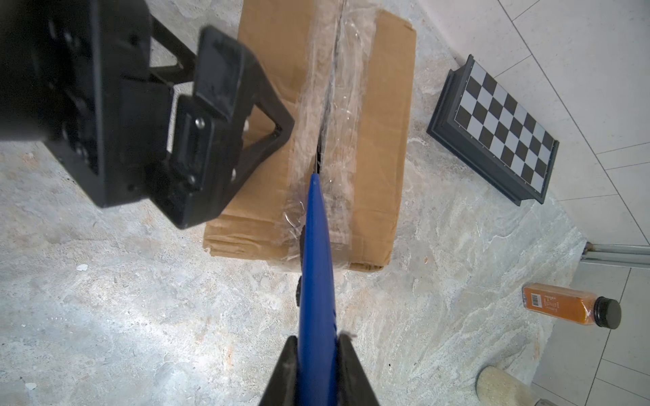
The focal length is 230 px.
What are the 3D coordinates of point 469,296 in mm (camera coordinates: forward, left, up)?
(399, -274, -126)

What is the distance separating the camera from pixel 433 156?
386 millimetres

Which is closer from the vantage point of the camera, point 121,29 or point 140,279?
point 121,29

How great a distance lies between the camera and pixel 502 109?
1.268ft

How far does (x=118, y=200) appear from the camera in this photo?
8.4 centimetres

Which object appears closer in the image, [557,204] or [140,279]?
[140,279]

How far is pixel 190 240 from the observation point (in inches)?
10.52

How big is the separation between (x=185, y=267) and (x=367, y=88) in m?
0.254

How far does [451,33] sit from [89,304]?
0.644 metres

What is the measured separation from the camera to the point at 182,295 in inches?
10.34

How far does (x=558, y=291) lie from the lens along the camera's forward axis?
39.9cm

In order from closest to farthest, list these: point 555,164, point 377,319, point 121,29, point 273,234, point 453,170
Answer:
point 121,29 < point 273,234 < point 377,319 < point 453,170 < point 555,164

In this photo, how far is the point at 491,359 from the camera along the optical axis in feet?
1.344

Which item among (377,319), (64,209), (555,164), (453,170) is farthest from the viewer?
(555,164)

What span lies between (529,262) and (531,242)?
0.125 ft

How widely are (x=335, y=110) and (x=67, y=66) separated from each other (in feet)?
0.415

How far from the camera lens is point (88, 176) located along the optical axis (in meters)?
0.081

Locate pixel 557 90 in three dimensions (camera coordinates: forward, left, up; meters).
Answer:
(0.381, -0.406, 0.202)

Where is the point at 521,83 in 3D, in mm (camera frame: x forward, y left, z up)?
(403, -366, 225)

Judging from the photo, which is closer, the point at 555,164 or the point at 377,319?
the point at 377,319

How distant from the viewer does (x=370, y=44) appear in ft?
0.543

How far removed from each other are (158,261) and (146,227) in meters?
0.038

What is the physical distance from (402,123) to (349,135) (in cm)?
4.6
